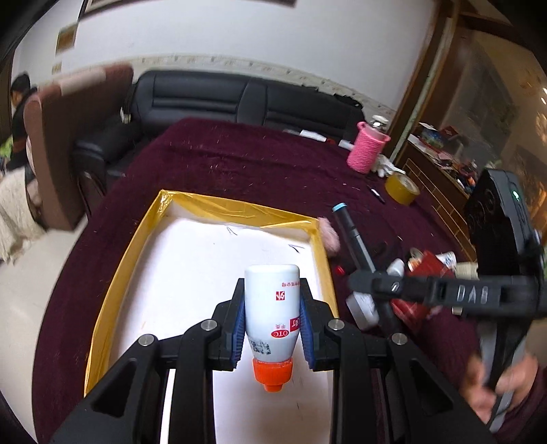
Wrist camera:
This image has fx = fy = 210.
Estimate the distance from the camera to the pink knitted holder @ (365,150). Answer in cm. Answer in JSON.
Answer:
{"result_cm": 53.8}
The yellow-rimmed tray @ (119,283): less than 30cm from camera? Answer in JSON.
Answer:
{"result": true}
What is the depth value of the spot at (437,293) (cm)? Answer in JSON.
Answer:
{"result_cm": 9.5}
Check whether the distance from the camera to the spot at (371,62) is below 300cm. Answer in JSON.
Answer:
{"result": true}
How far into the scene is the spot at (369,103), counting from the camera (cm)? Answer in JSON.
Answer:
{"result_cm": 150.4}
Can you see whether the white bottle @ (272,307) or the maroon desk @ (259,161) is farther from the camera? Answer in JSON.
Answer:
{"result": "maroon desk"}
